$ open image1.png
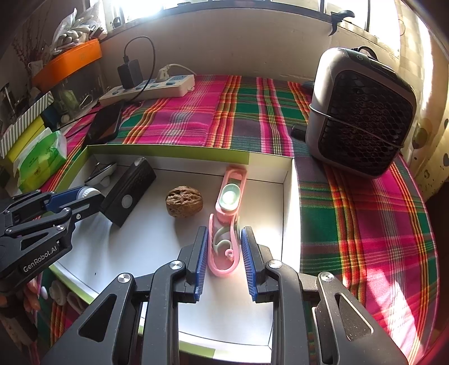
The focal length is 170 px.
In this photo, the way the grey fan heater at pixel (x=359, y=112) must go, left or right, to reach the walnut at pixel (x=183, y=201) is left.
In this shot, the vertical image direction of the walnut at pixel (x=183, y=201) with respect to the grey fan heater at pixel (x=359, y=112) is down.
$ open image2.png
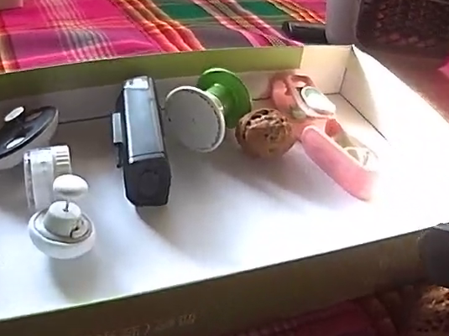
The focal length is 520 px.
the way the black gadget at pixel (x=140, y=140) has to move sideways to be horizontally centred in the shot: right.
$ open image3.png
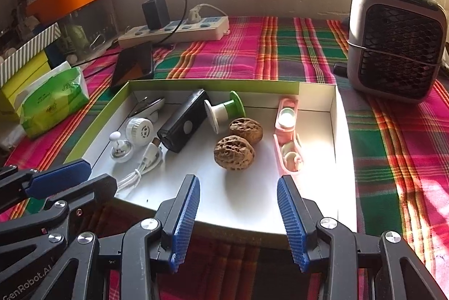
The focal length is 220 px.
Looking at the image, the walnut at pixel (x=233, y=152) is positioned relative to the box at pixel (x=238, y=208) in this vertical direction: up.
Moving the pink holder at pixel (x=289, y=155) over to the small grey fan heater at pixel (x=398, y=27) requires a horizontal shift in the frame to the right.
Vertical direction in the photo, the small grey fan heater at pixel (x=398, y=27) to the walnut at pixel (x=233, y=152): down.
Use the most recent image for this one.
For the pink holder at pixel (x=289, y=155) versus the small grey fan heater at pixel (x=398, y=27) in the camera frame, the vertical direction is down.
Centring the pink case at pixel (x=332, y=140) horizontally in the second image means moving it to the left.
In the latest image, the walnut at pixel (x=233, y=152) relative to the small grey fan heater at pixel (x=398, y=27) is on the left.
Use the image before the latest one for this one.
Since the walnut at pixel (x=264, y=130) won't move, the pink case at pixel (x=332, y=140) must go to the left in the image to meet it.
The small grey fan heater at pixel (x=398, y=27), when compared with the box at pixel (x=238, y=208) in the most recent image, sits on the right.
